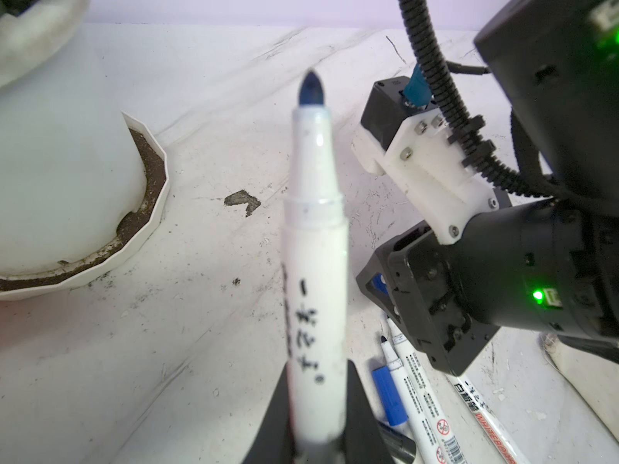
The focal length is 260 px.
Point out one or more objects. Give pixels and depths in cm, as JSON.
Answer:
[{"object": "pot", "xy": [37, 160], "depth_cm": 13.1}, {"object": "held pen", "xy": [316, 249], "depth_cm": 5.3}]

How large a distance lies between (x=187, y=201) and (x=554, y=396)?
357 mm

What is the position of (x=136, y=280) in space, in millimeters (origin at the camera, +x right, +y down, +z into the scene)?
(-130, 34, 204)

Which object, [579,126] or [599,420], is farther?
[599,420]

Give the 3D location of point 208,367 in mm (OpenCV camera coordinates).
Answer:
(-70, 88, 186)

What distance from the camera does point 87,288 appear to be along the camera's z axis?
197 mm

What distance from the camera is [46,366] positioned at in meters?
0.174

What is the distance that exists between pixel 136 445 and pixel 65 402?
5.0 cm

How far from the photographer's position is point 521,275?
0.340 ft

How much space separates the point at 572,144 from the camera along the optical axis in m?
0.069

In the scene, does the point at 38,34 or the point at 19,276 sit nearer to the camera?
the point at 38,34

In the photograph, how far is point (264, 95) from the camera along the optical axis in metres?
0.317

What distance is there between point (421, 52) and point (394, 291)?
0.106 meters

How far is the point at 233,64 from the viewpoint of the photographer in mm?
331

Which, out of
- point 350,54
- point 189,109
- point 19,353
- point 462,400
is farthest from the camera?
point 350,54

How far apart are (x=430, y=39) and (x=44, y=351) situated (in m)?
0.273

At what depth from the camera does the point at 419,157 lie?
14.7cm

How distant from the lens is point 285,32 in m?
0.384
